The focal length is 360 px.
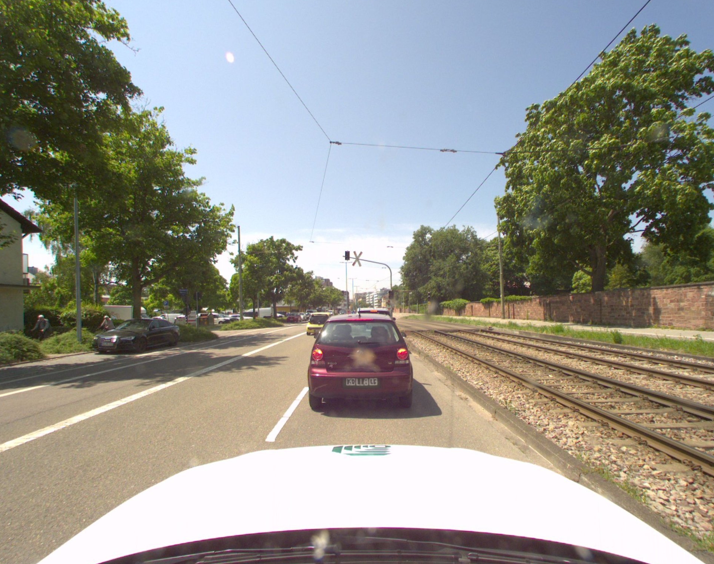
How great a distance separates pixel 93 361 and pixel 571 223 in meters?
24.2

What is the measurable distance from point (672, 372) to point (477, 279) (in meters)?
68.3

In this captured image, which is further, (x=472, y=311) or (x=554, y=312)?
(x=472, y=311)

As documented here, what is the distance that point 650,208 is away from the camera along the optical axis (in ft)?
71.2

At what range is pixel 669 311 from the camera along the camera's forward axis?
1714 centimetres

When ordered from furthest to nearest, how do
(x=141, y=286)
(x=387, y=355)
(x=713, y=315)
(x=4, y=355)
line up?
(x=141, y=286)
(x=713, y=315)
(x=4, y=355)
(x=387, y=355)

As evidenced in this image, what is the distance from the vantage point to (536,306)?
100 feet

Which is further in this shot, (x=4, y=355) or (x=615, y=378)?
(x=4, y=355)

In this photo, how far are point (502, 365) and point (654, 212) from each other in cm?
1897

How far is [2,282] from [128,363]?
13.8m

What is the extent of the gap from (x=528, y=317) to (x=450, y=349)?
2227cm

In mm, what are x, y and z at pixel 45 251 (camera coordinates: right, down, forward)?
(-23333, -2224, 27227)

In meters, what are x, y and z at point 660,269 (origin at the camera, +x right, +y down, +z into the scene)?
(64.14, -2.45, 76.72)

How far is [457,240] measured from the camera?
69.6 metres

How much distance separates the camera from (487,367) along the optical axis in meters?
9.18

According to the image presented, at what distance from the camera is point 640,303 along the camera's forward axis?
1896 centimetres

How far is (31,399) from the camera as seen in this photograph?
663 centimetres

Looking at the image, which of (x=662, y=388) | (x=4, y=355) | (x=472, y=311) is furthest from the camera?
(x=472, y=311)

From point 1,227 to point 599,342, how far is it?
21288mm

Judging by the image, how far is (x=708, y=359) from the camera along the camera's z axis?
29.1 feet

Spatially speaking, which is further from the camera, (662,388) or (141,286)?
(141,286)

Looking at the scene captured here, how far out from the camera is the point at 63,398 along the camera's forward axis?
649cm

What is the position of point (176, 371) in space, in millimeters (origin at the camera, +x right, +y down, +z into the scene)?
(-4682, 2301, 9237)
